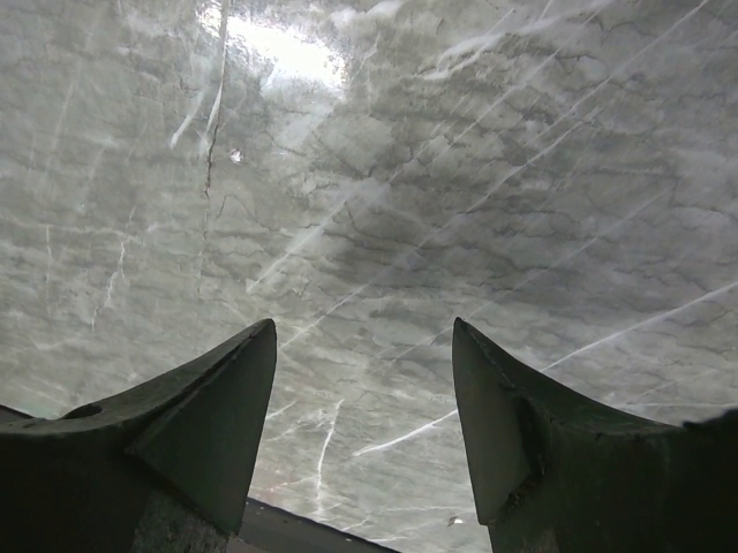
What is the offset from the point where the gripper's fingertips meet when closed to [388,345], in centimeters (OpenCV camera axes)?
(0.9, 1.1, 3.9)

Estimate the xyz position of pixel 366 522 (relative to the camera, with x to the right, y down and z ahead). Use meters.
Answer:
(-0.008, 0.166, 0.301)

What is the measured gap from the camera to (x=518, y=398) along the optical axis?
3.26 inches

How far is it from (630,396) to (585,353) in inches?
1.22

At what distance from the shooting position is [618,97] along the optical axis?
4.52 inches

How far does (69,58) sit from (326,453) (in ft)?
0.701

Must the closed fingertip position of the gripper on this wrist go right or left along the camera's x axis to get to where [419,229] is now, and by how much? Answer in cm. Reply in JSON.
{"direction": "right", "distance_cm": 1.9}

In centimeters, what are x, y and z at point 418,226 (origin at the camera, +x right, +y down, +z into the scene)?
(1.3, -1.6, 15.1)

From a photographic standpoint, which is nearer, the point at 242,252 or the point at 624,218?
the point at 624,218

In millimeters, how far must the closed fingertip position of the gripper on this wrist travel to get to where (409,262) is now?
30

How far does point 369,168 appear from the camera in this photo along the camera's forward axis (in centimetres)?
14.1

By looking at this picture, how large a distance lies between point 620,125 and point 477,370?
75mm

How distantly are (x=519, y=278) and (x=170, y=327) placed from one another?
15.8cm

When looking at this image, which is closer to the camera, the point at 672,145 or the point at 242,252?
the point at 672,145

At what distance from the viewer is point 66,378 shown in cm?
26.3

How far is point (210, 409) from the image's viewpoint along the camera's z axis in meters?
0.092

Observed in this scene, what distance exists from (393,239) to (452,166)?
0.033m

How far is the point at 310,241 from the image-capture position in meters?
0.163

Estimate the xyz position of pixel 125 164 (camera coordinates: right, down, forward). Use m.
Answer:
(-0.089, -0.039, 0.159)

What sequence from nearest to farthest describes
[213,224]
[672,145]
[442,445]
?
[672,145] < [213,224] < [442,445]

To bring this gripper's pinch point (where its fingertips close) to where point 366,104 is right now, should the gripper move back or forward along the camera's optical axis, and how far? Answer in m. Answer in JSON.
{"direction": "back", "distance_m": 0.020}

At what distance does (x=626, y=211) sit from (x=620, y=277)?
2.5 cm

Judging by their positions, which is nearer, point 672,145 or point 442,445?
point 672,145

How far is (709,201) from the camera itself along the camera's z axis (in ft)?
0.413

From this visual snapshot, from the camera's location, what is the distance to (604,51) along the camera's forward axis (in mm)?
109

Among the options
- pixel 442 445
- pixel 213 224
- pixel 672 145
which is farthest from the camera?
pixel 442 445

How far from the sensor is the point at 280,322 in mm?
193
